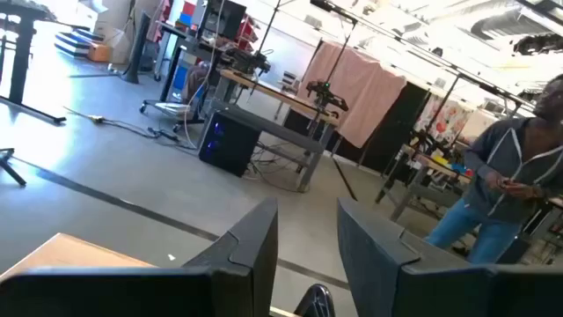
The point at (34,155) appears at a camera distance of 1.88 m.
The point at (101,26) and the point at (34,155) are 3.62 m apart.
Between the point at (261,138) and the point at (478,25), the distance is 3.36 m.
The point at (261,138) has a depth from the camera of 3.66 m.
